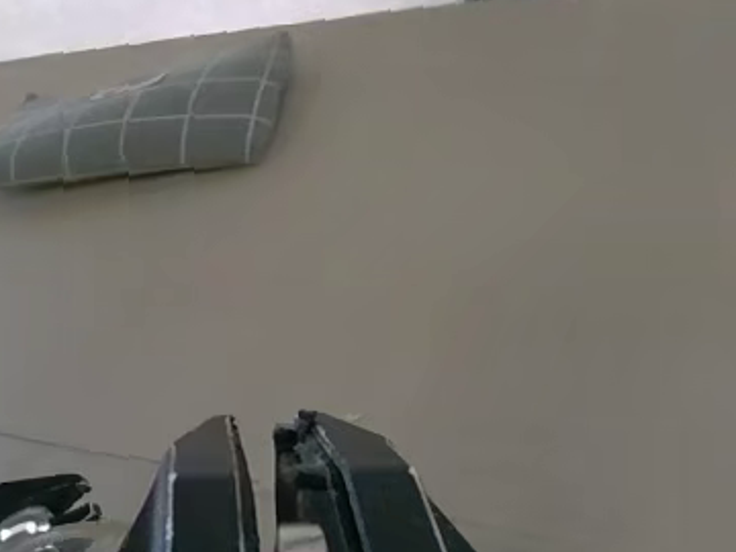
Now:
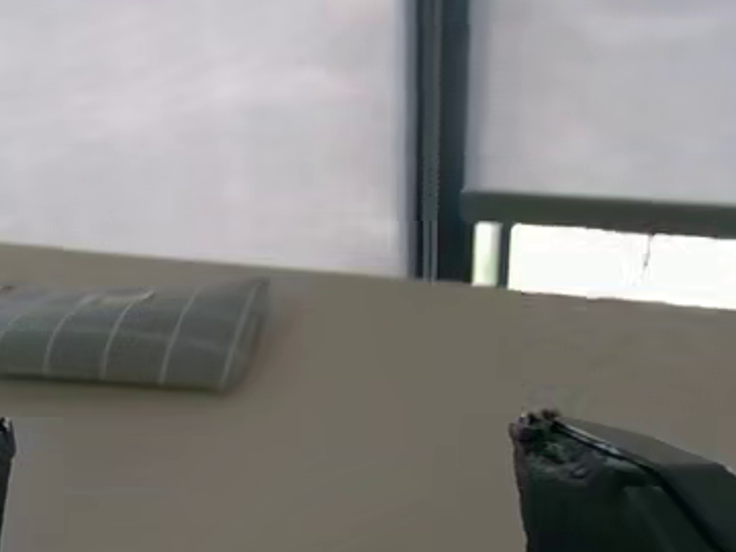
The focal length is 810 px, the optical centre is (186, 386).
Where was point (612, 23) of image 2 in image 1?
out of view
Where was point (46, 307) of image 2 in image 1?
[57, 110]
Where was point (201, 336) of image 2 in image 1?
[218, 108]
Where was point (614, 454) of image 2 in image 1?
on the gripper
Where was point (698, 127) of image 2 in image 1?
out of view
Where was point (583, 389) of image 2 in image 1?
[657, 87]
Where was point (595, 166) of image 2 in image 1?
out of view
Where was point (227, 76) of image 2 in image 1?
out of view
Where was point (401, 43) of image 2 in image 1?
out of view
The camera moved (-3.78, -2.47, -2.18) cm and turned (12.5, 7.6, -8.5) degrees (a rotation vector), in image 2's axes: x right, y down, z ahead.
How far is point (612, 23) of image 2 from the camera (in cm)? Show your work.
Match in image 1: out of view, so can't triangulate
Estimated depth ≈ 59.3 cm
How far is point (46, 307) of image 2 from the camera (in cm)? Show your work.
Match in image 1: (57, 110)
Lens distortion: small
Without the rotation = (57, 110) rotated by (-12.5, -7.6, 8.5) degrees = (-18, 268)
Shift in x = -18 − 46 = -64 px
Pixels from centre = -18 − 186 = -204 px
Depth = (focal length × move right − pixels from centre × move ahead) ÷ shift = (810 × (-3.78) − (-204) × (-2.18)) ÷ (-64) = (-3061.8 − 444.72) ÷ (-64) = -3506.52 ÷ (-64) = 54.8 cm
